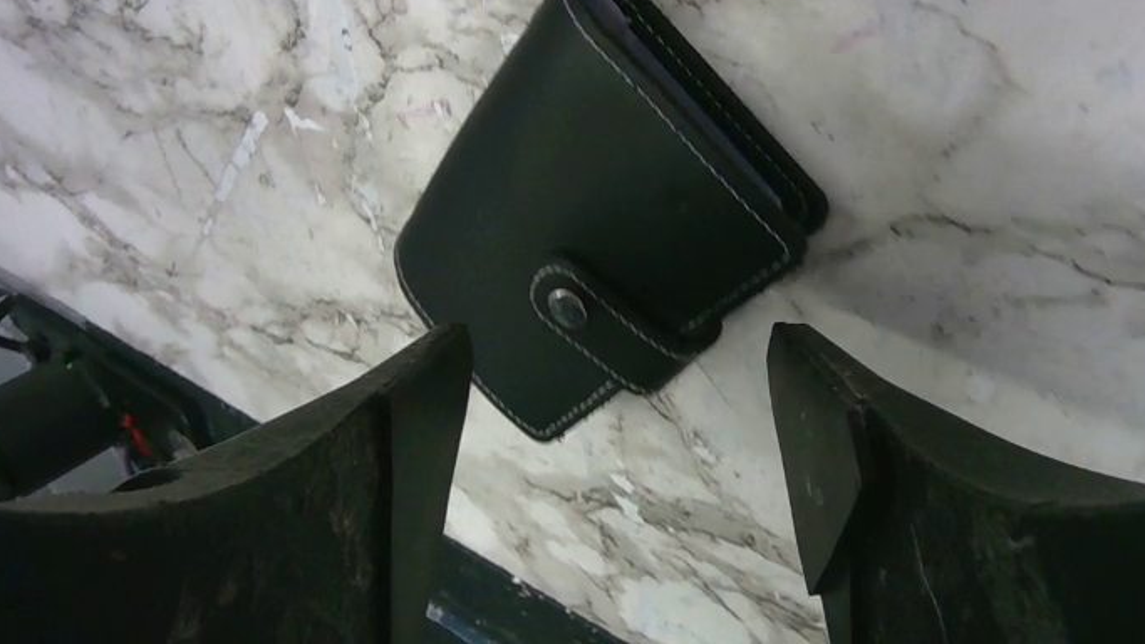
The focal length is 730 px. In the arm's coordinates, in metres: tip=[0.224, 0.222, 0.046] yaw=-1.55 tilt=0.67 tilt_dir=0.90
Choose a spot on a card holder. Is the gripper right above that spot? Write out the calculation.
Card holder: at (621, 207)
Going straight down, the gripper lands at: (650, 309)
Gap right in the image ≈ -0.007 m
Gap up in the image ≈ 0.023 m
Image right, in the arm's axes = (cos(yaw), sin(yaw)) = (cos(-1.55), sin(-1.55)) = (0.021, -1.000)
Image up, in the arm's axes = (-sin(yaw), cos(yaw)) = (1.000, 0.021)
Move = gap right * image right + gap up * image up = -0.007 * (0.021, -1.000) + 0.023 * (1.000, 0.021) = (0.023, 0.007) m
Target = tip + move = (0.224, 0.222) + (0.023, 0.007) = (0.247, 0.229) m
Length of the move = sqrt(0.023^2 + 0.007^2) = 0.024 m
Lined up (within 0.02 m)? 0.024 >= 0.02, so no
